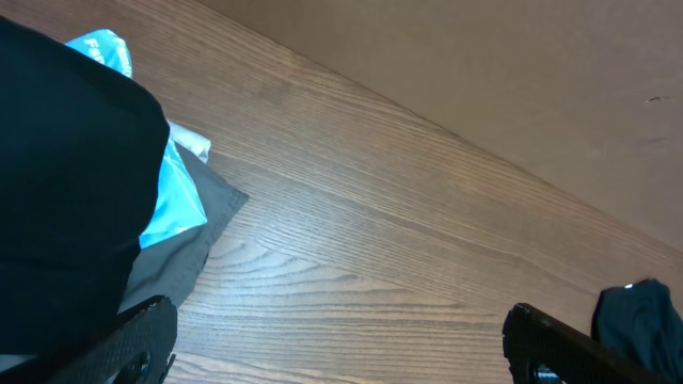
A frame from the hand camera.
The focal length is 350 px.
[request] Straight-line distance, gripper fingertips to the black garment @ 83,126, in millimeters?
[reply] 228
